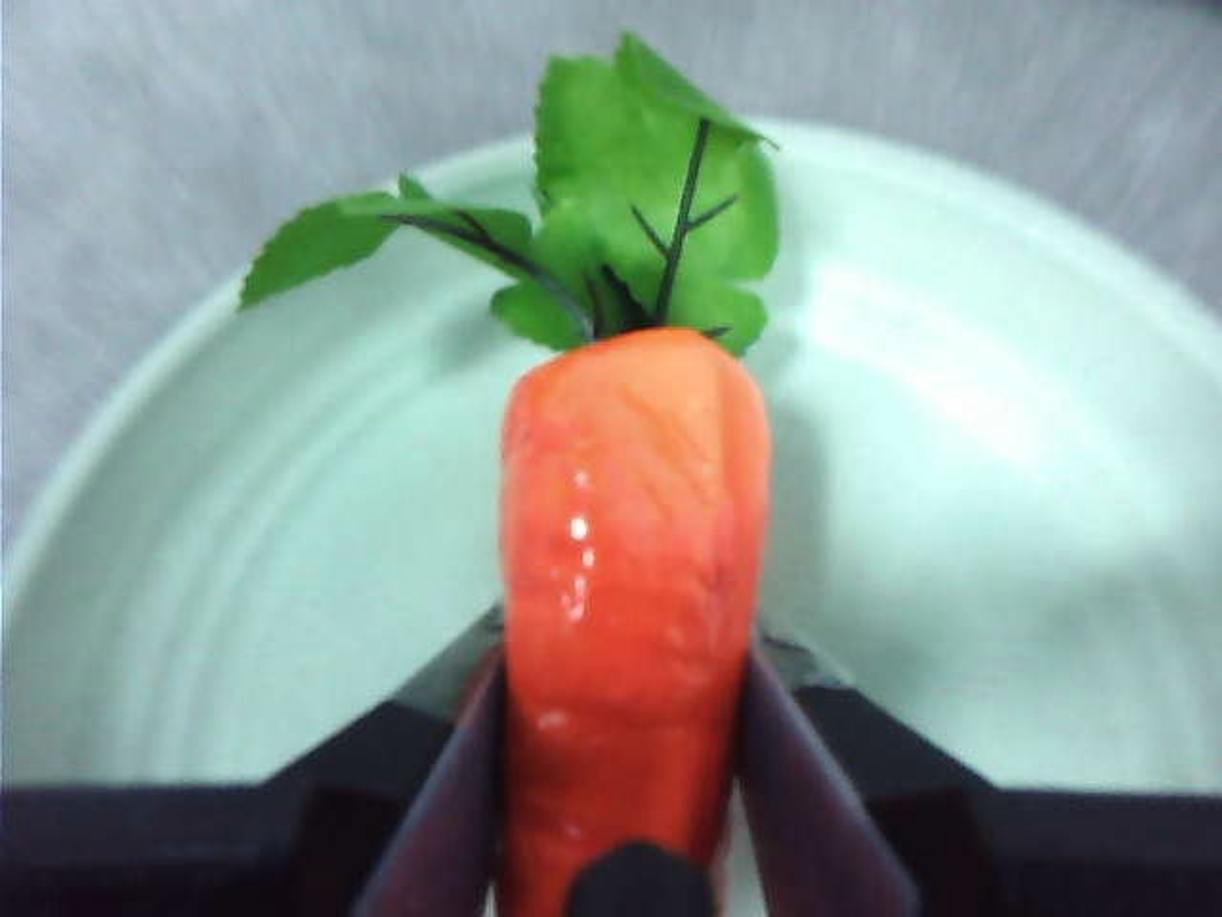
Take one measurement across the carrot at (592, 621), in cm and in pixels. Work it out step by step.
Actual size: about 3.1 cm
Opposite edges: (507, 620), (752, 623)
Size in the image = sqrt((752 - 507)^2 + (623 - 620)^2) = 245 px
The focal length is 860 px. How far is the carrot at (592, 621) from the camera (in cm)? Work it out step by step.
Distance = focal length * actual size / size in the image = 860 * 3.1 / 245 = 10.9 cm
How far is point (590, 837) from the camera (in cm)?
10.0
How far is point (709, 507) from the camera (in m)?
0.107
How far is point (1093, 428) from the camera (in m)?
0.140
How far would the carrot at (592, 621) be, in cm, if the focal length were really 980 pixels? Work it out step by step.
Distance = focal length * actual size / size in the image = 980 * 3.1 / 245 = 12.4 cm
